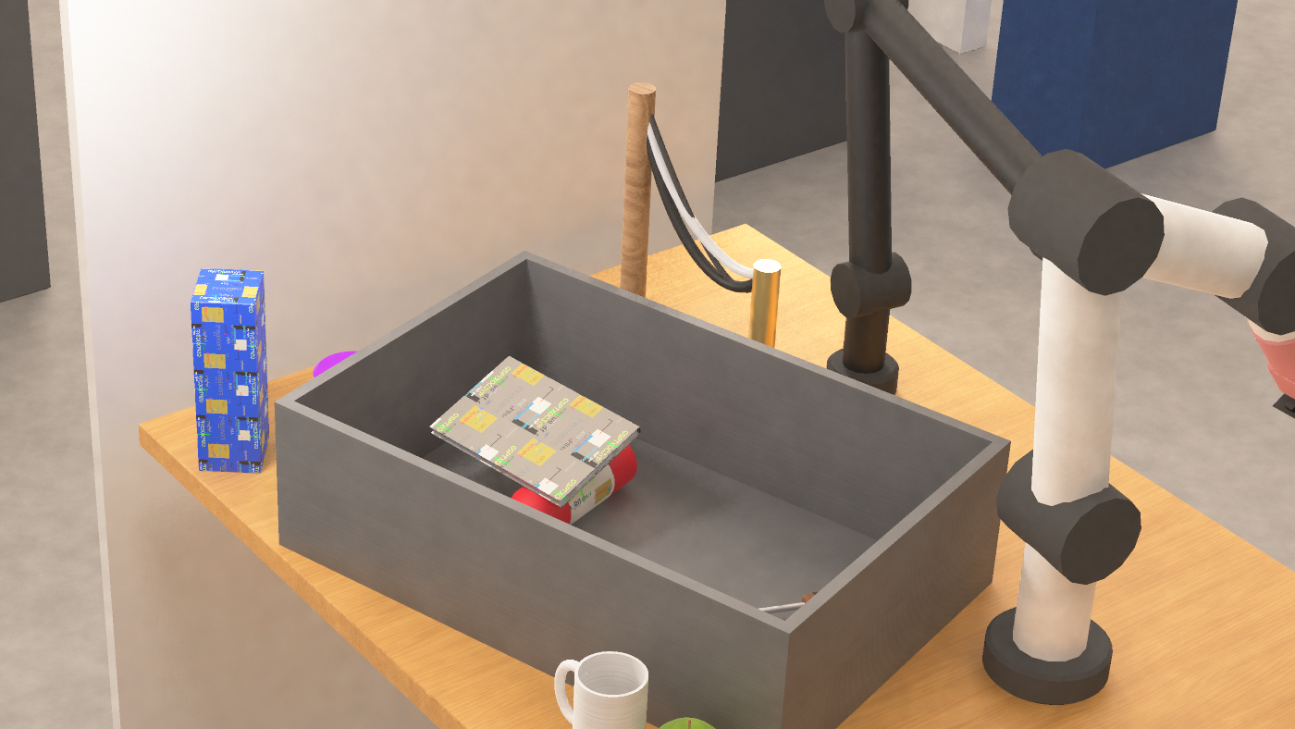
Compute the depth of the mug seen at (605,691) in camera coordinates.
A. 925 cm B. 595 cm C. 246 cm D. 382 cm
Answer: C. 246 cm
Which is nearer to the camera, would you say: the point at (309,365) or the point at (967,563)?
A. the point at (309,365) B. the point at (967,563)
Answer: B. the point at (967,563)
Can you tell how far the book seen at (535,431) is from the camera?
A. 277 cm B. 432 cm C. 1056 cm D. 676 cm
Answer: A. 277 cm
